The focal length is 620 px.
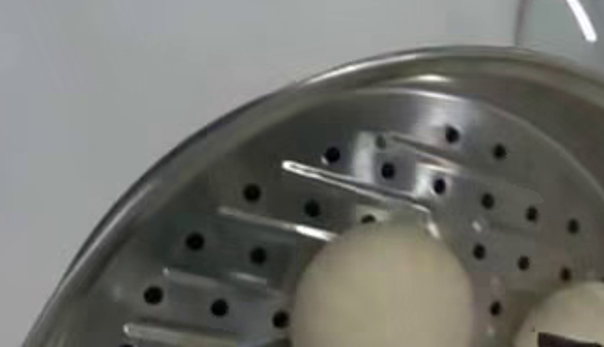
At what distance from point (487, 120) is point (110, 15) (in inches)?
9.17

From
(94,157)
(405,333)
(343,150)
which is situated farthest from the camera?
(94,157)

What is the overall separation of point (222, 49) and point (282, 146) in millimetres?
163

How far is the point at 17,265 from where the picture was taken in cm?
37.0

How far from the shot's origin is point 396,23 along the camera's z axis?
41.7 centimetres

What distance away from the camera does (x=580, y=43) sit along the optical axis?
1.462 feet

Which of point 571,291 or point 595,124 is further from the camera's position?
point 571,291

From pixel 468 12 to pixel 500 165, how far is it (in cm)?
19.3

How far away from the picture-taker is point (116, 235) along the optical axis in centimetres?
17.3

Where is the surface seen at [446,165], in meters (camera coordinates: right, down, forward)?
(0.064, -0.004, 0.267)

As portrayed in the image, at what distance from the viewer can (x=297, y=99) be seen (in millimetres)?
181

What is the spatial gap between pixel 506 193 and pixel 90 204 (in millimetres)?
239

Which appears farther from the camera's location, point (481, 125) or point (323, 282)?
point (481, 125)

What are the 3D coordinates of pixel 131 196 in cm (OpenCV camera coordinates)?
(-4.5, 0.7, 17.4)

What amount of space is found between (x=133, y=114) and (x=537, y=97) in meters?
0.242

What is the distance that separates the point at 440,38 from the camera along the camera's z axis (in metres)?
0.425

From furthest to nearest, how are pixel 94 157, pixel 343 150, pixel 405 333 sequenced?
1. pixel 94 157
2. pixel 343 150
3. pixel 405 333

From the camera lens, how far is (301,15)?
40.4 cm

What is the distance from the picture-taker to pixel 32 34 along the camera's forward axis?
373 mm

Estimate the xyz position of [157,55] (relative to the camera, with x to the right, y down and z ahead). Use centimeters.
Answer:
(-8.4, -7.0, 38.6)

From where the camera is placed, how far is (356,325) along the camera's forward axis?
22.0 centimetres

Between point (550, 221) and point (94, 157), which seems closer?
point (550, 221)

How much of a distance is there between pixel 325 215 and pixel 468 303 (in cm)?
6.8
